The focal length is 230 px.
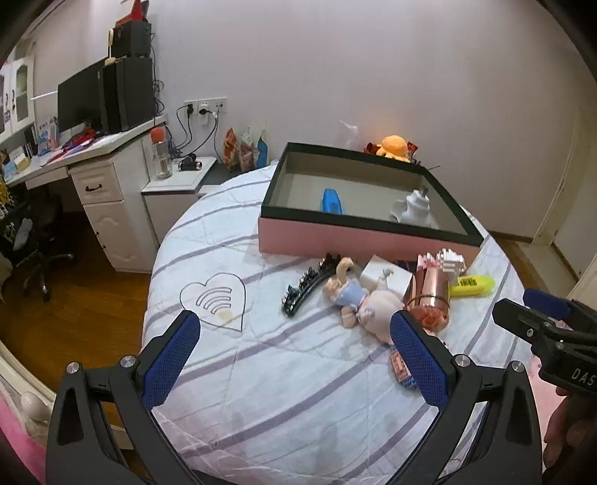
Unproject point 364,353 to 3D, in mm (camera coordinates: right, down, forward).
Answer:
(61, 91, 173)

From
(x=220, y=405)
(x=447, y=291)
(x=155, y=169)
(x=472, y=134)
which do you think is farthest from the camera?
(x=472, y=134)

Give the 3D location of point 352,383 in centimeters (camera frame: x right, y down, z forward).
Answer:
(4.6, 10.8, 15.3)

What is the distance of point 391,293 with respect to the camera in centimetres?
18.9

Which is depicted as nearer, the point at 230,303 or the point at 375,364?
the point at 375,364

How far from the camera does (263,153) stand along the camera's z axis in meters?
1.086

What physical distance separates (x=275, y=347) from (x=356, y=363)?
0.224 feet

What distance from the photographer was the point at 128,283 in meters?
1.037

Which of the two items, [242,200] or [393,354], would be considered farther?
[242,200]

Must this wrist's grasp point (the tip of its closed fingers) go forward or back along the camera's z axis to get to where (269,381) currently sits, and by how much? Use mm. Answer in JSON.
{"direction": "forward", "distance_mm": 21}

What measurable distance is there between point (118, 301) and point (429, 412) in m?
1.333

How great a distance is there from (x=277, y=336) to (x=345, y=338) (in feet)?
0.192

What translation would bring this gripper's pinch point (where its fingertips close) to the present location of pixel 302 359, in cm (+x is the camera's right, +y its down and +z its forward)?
(0.8, 5.6, 3.7)

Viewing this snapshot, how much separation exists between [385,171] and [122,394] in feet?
1.563

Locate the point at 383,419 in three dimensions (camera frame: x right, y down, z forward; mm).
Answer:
(69, 131, 127)

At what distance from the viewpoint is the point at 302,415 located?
132mm

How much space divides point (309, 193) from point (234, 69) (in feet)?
3.379

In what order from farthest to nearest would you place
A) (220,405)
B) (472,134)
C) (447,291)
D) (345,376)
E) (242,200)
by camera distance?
(472,134) → (242,200) → (447,291) → (345,376) → (220,405)

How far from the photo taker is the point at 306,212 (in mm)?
227

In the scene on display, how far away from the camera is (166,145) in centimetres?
91.4

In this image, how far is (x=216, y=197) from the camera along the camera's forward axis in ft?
1.119

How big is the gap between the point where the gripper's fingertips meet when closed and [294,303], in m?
0.072

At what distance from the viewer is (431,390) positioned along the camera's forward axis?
6.1 centimetres

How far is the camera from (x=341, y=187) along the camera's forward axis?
1.295 ft

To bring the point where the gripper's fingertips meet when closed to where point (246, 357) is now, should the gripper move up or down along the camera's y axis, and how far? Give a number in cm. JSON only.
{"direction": "down", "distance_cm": 5.4}

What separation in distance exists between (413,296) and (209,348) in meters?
0.189

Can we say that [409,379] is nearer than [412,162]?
Yes
